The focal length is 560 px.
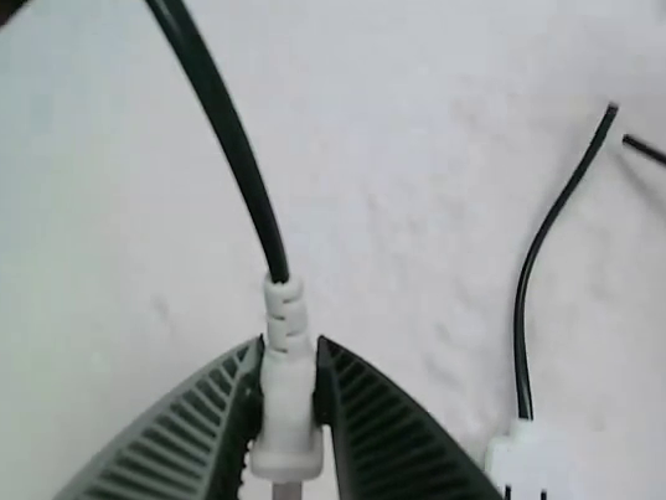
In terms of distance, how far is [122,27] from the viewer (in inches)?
13.16

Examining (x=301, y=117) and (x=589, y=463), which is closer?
(x=589, y=463)

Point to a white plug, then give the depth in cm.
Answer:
(284, 422), 11.8 cm

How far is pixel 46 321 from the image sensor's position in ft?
1.014

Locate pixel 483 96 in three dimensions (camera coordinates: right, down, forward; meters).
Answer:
(0.067, -0.069, 0.256)

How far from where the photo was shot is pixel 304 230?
0.887 ft

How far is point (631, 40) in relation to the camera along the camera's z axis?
24.1 cm

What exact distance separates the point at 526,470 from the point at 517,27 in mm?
187

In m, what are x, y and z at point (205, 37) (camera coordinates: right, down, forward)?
(-0.072, -0.119, 0.313)

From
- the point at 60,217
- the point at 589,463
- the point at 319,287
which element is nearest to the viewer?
the point at 589,463

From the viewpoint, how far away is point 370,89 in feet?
0.901

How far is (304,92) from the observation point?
28.6 centimetres

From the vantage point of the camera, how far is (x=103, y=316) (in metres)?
0.297

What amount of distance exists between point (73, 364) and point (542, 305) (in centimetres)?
23.7

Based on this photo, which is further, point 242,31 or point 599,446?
point 242,31

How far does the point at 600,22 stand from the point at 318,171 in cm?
13.8

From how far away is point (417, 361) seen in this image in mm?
240

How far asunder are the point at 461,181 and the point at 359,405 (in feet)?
0.533
